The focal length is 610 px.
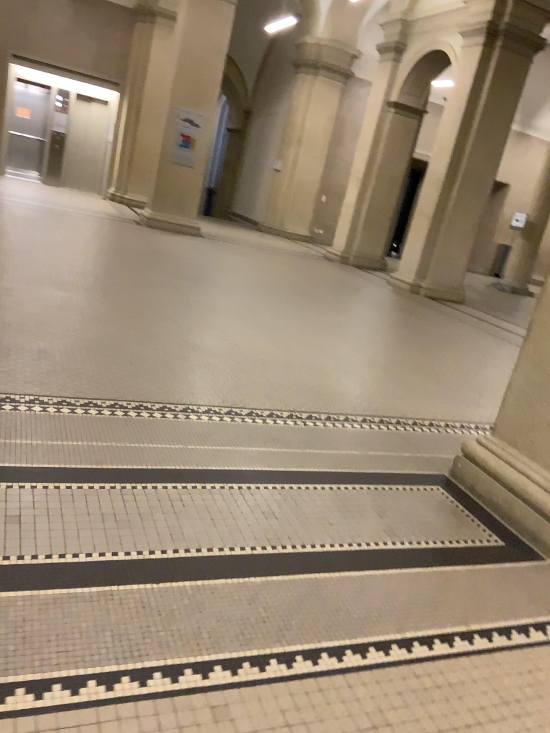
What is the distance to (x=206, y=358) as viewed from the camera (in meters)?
4.15

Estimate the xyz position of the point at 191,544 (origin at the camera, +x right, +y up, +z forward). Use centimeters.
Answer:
(-28, -63, 209)

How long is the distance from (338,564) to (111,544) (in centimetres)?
79

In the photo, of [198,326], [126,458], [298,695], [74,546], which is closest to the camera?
[298,695]

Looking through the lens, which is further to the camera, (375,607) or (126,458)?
(126,458)

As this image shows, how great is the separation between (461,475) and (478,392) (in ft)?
6.39

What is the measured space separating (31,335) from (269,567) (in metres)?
2.47

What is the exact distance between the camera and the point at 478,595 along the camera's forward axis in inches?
85.8

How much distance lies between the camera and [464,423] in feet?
13.1

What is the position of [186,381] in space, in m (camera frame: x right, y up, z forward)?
(-0.53, -0.13, 3.66)

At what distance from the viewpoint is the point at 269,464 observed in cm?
285

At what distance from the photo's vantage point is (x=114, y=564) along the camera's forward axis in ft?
6.18

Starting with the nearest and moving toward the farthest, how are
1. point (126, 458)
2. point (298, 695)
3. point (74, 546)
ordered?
point (298, 695) → point (74, 546) → point (126, 458)

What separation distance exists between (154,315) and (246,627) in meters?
3.40

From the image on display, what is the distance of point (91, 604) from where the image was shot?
171 centimetres

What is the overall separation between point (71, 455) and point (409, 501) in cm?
151

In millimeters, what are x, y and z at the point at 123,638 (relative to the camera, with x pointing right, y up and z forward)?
(-398, -738, 1609)

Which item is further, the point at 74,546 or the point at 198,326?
the point at 198,326

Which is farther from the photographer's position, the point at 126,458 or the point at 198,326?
the point at 198,326

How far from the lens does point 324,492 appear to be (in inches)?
107

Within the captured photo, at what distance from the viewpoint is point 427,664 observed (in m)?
1.79

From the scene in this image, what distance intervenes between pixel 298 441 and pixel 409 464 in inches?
24.0

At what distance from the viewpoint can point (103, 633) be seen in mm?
1612
